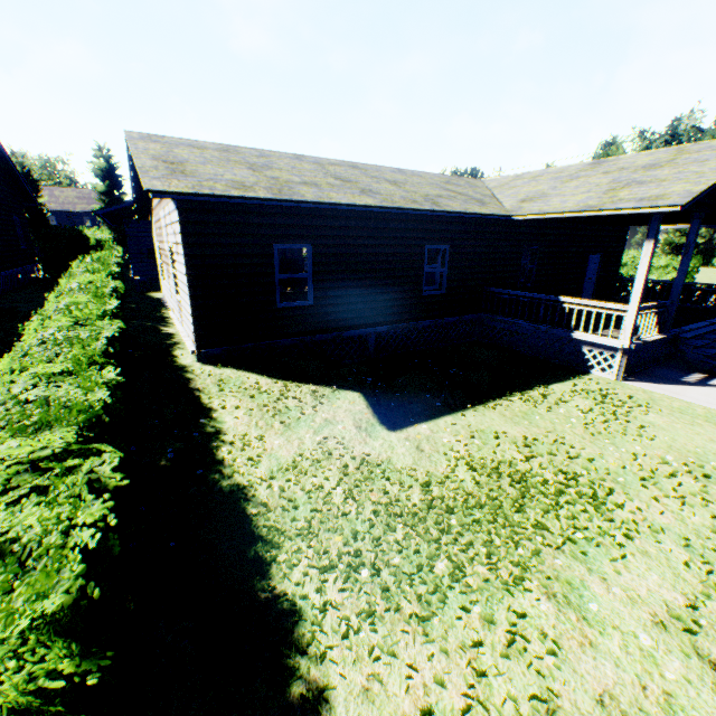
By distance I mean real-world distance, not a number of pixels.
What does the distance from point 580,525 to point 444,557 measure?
6.67 feet

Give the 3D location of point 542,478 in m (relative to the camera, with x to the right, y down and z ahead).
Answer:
(2.99, 1.95, 5.82)

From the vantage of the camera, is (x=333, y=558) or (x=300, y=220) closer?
(x=333, y=558)

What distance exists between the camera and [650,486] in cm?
565

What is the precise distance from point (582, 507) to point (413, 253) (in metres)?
8.34

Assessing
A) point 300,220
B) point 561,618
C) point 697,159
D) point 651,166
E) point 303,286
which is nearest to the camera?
point 561,618

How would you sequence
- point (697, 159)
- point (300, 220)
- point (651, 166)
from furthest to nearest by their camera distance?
point (651, 166)
point (697, 159)
point (300, 220)

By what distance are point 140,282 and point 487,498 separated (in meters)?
21.9

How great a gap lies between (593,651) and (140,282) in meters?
23.7

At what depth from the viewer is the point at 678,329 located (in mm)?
11398

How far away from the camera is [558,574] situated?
4125 millimetres

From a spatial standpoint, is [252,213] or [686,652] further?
[252,213]

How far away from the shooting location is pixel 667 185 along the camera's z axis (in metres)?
9.10

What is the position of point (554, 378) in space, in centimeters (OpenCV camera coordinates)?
(553, 58, 1008)

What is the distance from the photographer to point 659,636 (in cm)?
349

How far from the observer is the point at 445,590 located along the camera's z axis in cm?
387

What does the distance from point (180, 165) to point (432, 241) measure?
7318 millimetres

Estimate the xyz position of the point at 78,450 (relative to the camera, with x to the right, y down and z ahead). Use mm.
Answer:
(-2947, 974, 3779)

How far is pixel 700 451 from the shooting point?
6.62m

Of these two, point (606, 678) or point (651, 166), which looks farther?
point (651, 166)

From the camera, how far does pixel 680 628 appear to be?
3561 millimetres

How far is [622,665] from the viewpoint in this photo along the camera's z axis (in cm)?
324

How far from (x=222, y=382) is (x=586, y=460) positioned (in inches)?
295
